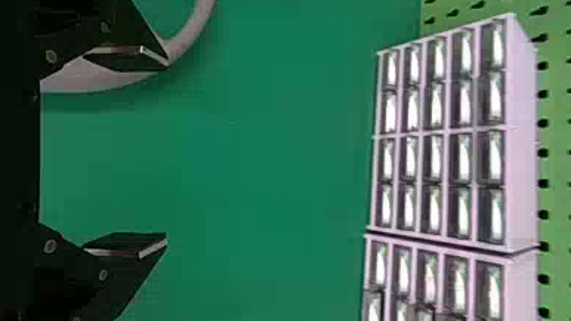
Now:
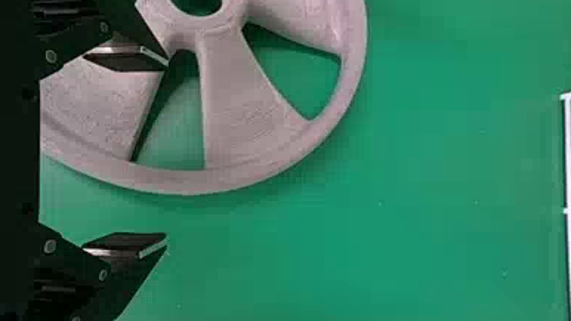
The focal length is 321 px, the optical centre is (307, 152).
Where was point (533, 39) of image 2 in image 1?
[361, 4]
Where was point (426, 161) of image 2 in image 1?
[272, 90]
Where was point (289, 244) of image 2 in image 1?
[149, 148]
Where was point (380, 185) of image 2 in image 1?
[233, 105]
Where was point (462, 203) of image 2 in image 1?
[299, 125]
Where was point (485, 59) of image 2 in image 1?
[324, 14]
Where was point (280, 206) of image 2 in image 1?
[140, 115]
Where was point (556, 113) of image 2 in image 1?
[373, 65]
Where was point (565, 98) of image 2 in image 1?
[380, 54]
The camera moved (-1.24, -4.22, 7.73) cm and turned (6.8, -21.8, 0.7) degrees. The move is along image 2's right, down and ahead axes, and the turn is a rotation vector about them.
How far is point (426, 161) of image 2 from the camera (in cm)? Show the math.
In image 1: (272, 90)
Lens distortion: small
With the camera's turn undone = (272, 90) rotated by (-6.8, 21.8, -0.7) degrees = (396, 128)
Shift in y = 128 - 161 = -33 px
Pixels from centre = 128 - 152 = -24 px
Depth = (focal length * move down - pixels from centre * move ahead) / shift = (321 * (-4.22) - (-24) * 7.73) / (-33) = (-1354.62 - (-185.52)) / (-33) = -1169.1 / (-33) = 35.4 cm
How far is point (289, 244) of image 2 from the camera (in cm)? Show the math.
In image 1: (149, 148)
Lens distortion: small
With the camera's turn undone = (149, 148) rotated by (-6.8, 21.8, -0.7) degrees = (282, 186)
Shift in y = 186 - 244 = -58 px
Pixels from centre = 186 - 152 = 34 px
Depth = (focal length * move down - pixels from centre * move ahead) / shift = (321 * (-4.22) - 34 * 7.73) / (-58) = (-1354.62 - 262.82) / (-58) = -1617.44 / (-58) = 27.9 cm
